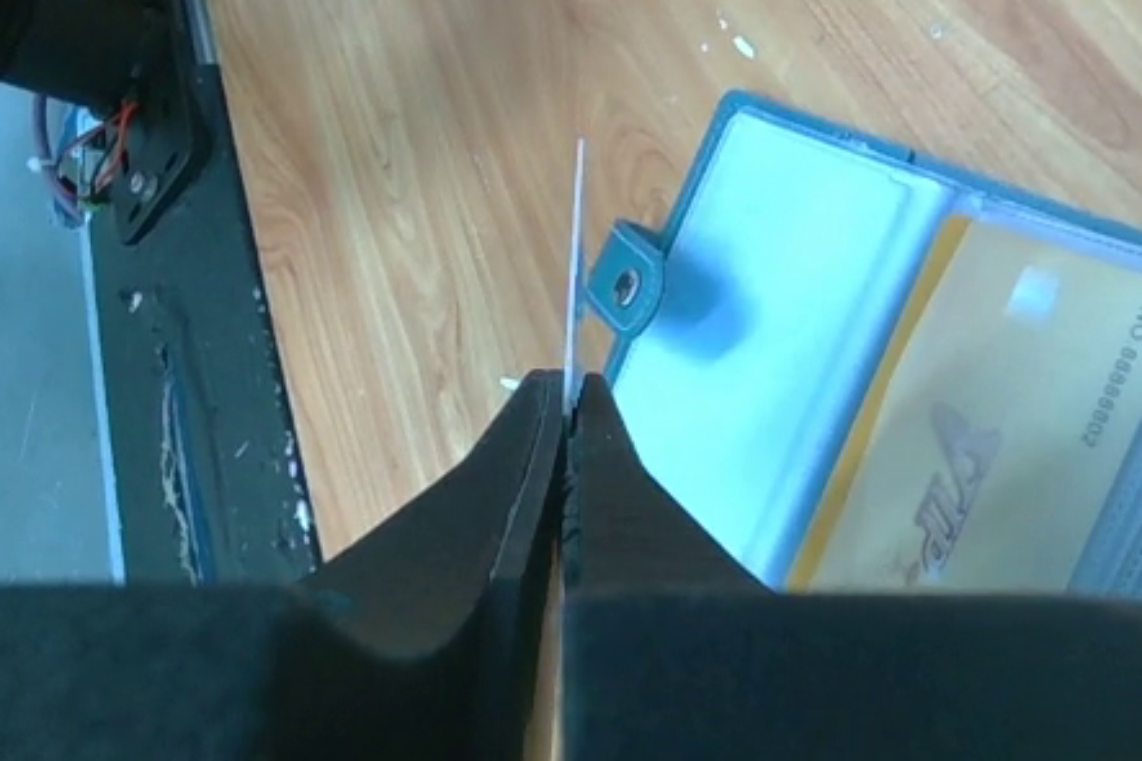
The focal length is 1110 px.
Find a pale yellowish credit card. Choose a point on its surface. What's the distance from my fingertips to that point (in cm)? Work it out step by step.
Where the fingertips would meet: pixel (566, 395), depth ≈ 14.9 cm
Pale yellowish credit card: pixel (1011, 390), depth ≈ 19.6 cm
Ahead = object depth - fingertip depth = 19.6 - 14.9 = 4.7 cm
Right of the fingertips ≈ 7.7 cm
Down from the fingertips ≈ 0.6 cm
Distance = √(ahead² + right² + down²) = √(4.7² + 7.7² + 0.6²) = 9.0 cm
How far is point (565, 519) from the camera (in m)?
0.09
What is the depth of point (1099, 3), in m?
0.22
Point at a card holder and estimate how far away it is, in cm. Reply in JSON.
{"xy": [746, 295], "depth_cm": 25.4}
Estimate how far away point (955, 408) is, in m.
0.20
